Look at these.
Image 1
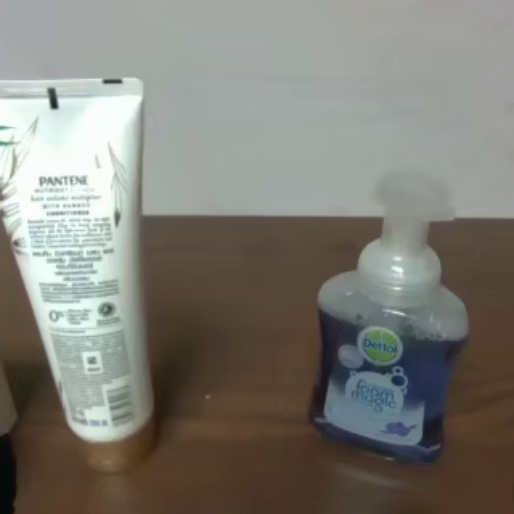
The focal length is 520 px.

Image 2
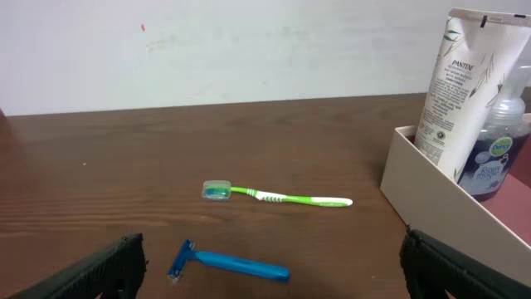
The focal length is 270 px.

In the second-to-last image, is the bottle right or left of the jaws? right
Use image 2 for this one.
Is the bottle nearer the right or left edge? right
